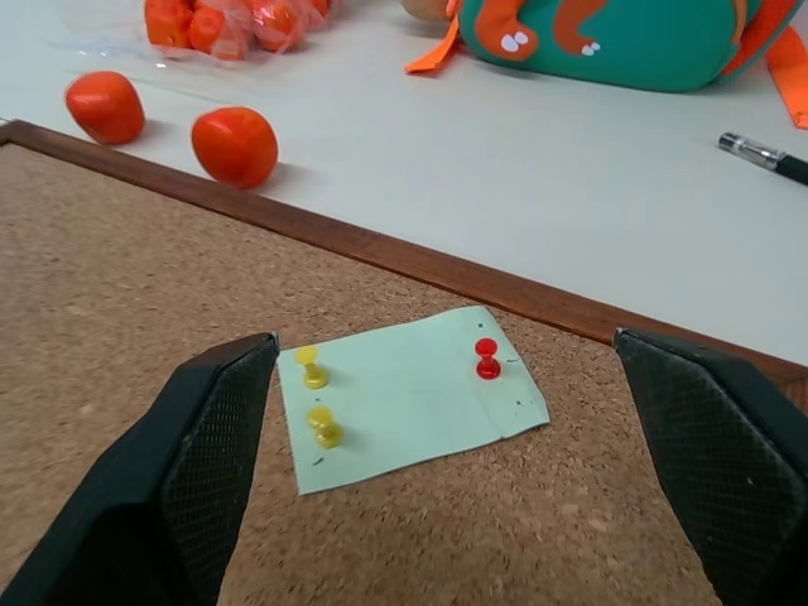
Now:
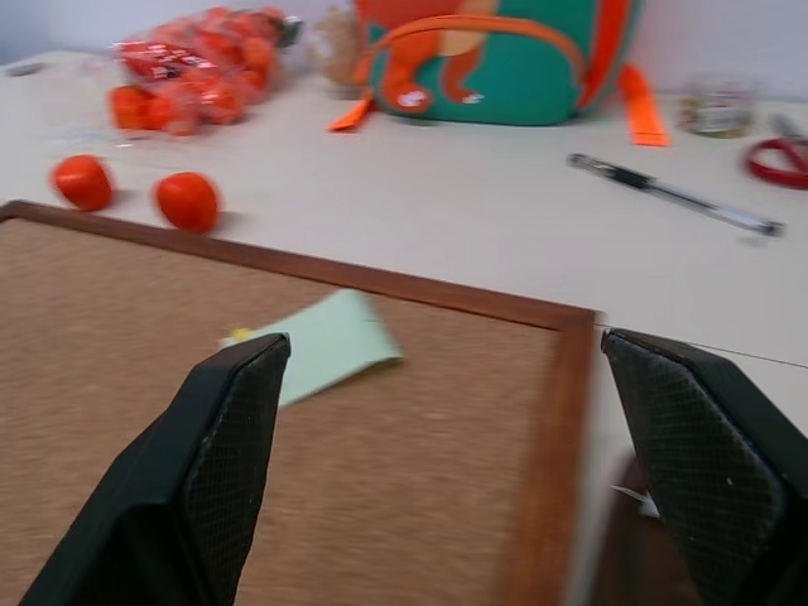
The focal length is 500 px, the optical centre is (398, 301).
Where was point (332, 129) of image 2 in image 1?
[409, 71]
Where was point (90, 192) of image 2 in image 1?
[112, 120]
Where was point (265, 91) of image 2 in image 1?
[329, 17]
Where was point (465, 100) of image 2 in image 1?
[579, 50]
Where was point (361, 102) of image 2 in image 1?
[445, 42]
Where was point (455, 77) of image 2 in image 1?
[570, 19]
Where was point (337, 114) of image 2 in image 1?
[416, 53]
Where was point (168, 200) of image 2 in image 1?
[210, 141]
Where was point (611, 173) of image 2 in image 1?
[771, 162]
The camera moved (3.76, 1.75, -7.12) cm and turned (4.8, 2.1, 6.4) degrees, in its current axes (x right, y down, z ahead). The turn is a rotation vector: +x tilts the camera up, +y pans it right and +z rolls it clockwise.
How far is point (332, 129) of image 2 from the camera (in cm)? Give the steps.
Same point in image 1: (409, 71)
Lens distortion: small
Without the rotation = (409, 71) rotated by (-4.8, -2.1, -6.4) degrees = (368, 121)
Disparity in x = 368 - 332 = 36 px
Pixels from centre = 368 - 398 = -30 px
Depth = (focal length · move right - pixels from centre · move ahead) / disparity = (500 · 3.76 - (-30) · (-7.12)) / 36 = (1880 - 213.6) / 36 = 1666.4 / 36 = 46.3 cm
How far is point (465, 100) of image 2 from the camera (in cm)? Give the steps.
Same point in image 1: (579, 50)
Lens distortion: small
Without the rotation = (579, 50) rotated by (-4.8, -2.1, -6.4) degrees = (527, 86)
Disparity in x = 527 - 465 = 62 px
Pixels from centre = 527 - 398 = 129 px
Depth = (focal length · move right - pixels from centre · move ahead) / disparity = (500 · 3.76 - 129 · (-7.12)) / 62 = (1880 - (-918.48)) / 62 = 2798.48 / 62 = 45.1 cm
